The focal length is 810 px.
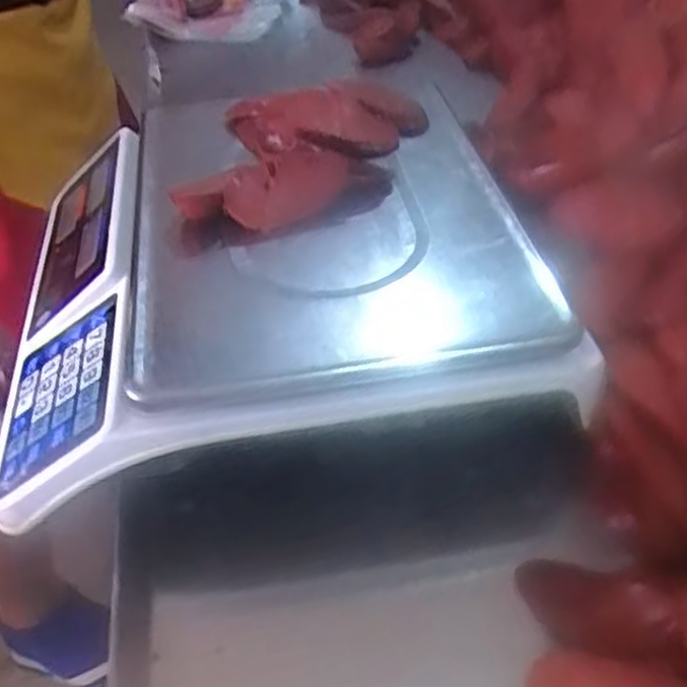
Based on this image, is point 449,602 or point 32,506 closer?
point 32,506

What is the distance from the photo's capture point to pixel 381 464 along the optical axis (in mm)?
458

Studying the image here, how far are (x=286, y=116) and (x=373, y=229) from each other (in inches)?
4.26

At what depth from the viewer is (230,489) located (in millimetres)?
471

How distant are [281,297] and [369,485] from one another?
0.12 meters

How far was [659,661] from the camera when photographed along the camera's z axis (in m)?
0.34

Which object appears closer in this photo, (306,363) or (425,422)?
(306,363)

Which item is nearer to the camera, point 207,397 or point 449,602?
point 207,397

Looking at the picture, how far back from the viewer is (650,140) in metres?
0.50

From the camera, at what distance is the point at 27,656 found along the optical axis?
1244mm

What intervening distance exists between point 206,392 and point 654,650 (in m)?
0.23

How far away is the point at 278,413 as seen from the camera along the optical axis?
0.40 metres

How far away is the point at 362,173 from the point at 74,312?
7.82 inches

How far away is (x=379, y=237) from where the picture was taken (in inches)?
18.50

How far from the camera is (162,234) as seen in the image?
493 mm

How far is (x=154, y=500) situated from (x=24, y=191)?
0.53 m

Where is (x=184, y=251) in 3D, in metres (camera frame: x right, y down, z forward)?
(-0.095, -0.055, 0.481)

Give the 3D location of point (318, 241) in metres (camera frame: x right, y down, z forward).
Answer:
(-0.015, -0.060, 0.470)

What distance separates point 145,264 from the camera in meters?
0.47

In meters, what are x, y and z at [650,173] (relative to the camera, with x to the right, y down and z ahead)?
(0.188, -0.104, 0.491)

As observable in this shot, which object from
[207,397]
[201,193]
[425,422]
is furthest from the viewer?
[201,193]

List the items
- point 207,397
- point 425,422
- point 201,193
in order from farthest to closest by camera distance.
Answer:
point 201,193
point 425,422
point 207,397

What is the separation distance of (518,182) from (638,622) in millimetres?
284
